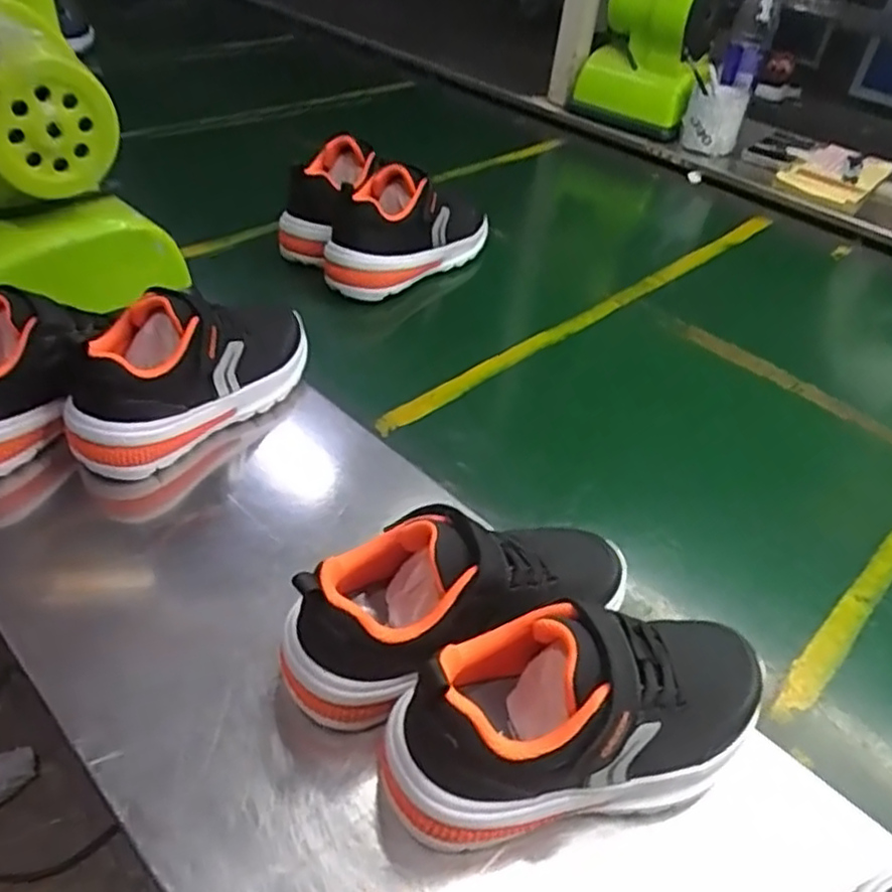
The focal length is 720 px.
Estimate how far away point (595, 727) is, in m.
0.299
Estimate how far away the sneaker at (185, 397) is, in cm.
50.6
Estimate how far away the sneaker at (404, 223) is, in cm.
72.9
